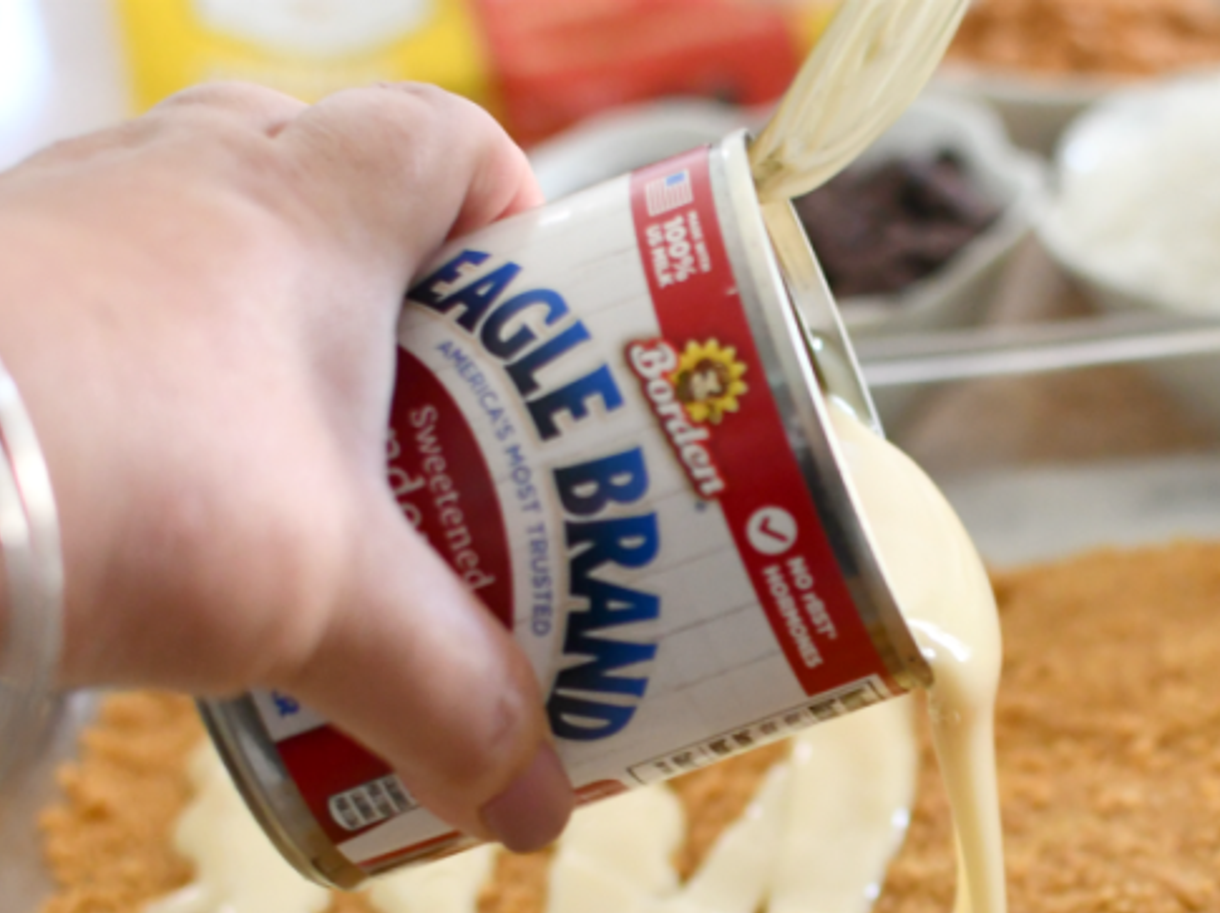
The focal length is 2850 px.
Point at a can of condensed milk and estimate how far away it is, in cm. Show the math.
Location: (615, 501)
Endpoints: (358, 881), (781, 202)
Size in the image = √((781 - 358)² + (881 - 202)²) = 800 px
True size ≈ 10.2 cm
Depth = focal length · true size / size in the image = 2850 · 10.2 / 800 = 36.3 cm
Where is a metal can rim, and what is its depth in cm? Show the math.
Location: (811, 393)
Endpoints: (733, 134), (904, 682)
Size in the image = √((904 - 733)² + (682 - 134)²) = 574 px
True size ≈ 7.3 cm
Depth = focal length · true size / size in the image = 2850 · 7.3 / 574 = 36.2 cm
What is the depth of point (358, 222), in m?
0.36
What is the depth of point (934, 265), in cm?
62.9
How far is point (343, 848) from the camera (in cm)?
38.7
